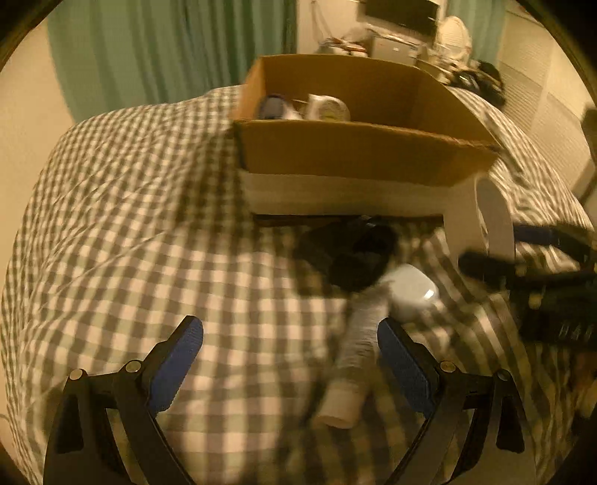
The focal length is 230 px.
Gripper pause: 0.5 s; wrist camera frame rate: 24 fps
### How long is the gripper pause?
The gripper pause is 0.5 s.

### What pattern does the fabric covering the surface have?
The fabric has a checked pattern.

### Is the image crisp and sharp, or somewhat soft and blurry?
Somewhat soft and blurry

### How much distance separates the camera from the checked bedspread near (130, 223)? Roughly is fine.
18 centimetres

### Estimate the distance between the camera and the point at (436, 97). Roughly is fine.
18 centimetres

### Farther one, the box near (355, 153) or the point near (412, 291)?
The point near (412, 291)

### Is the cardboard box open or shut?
The cardboard box is open.

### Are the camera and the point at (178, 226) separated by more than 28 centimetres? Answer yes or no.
No

